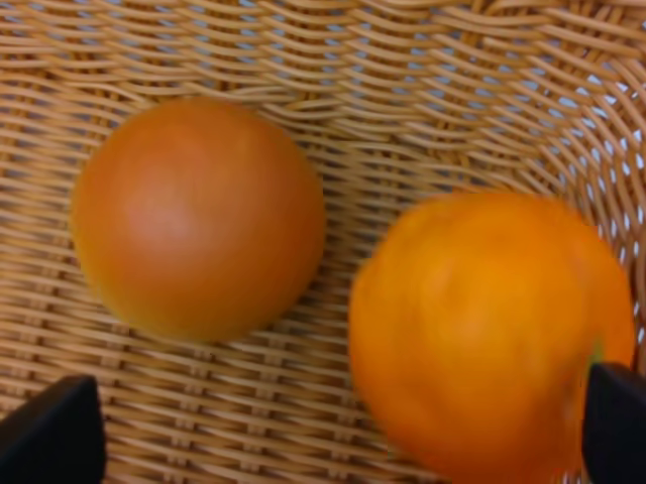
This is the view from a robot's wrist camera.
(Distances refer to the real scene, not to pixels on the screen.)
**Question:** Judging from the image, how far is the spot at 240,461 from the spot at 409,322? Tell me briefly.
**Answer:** roughly 75 mm

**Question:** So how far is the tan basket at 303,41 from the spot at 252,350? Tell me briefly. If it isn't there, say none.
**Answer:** About 98 mm.

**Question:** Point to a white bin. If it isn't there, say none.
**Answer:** none

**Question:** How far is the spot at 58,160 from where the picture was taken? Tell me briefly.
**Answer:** Roughly 203 mm from the viewpoint.

